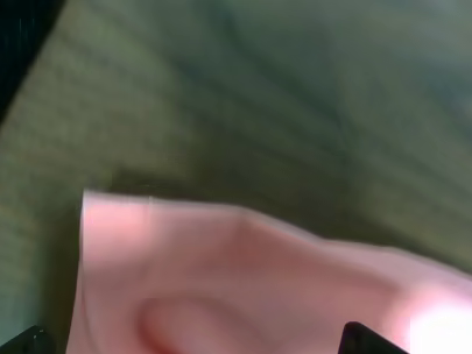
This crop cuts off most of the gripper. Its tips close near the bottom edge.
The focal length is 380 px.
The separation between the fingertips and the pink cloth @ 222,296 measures 0.03 m.
